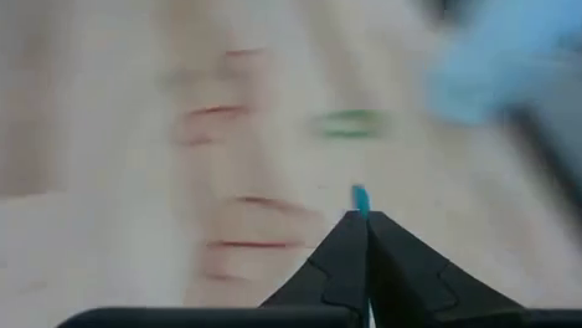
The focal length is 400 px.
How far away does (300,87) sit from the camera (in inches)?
17.19

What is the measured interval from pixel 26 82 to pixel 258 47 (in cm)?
21.9

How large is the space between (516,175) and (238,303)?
339mm

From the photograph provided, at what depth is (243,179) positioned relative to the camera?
0.35m

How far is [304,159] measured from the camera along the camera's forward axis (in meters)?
0.38

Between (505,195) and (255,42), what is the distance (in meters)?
0.32

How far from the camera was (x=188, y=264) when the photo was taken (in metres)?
0.30

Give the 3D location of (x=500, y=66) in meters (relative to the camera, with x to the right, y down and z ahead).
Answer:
(0.216, -0.100, 0.394)

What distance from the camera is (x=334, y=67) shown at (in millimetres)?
468

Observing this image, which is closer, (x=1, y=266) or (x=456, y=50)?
(x=1, y=266)

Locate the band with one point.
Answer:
(360, 196)

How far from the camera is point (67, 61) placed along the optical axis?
38.2 centimetres

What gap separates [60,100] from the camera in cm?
35.6

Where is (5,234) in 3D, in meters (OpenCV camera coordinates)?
(-0.189, 0.047, 0.286)

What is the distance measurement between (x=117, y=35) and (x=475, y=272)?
41.4 centimetres

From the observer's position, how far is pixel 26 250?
28.3 cm

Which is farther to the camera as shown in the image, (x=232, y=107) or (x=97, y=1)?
(x=97, y=1)

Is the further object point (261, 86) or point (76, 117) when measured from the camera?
point (261, 86)
